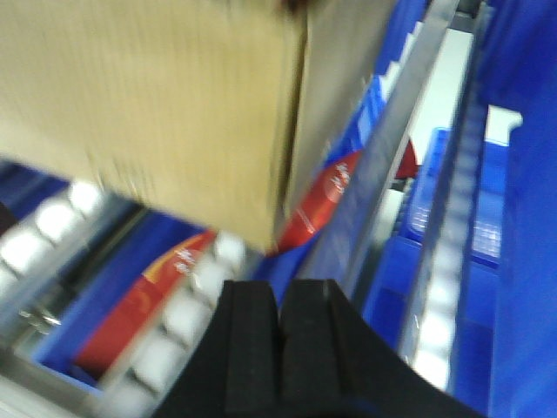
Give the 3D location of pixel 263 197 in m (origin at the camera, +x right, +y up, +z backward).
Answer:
(-0.009, -0.001, -0.270)

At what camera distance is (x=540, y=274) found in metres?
0.278

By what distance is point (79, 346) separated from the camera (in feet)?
2.095

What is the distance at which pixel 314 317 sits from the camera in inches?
3.82

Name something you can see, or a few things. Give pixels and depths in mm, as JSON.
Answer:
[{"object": "box", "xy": [156, 104], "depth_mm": 264}]

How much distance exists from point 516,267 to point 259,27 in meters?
0.264

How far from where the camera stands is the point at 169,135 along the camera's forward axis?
11.05 inches

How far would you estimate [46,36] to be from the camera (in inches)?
9.75

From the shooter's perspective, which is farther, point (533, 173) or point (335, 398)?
point (533, 173)

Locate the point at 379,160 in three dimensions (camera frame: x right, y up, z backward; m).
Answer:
(0.095, 0.033, -0.406)

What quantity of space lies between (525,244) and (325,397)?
1.029 ft

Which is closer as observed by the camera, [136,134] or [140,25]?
[140,25]

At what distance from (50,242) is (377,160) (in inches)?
11.39

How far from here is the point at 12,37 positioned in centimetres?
24.6

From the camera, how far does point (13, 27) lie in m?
0.243

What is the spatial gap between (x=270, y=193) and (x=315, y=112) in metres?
0.061

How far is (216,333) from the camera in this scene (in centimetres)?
9.2

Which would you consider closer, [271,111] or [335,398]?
[335,398]
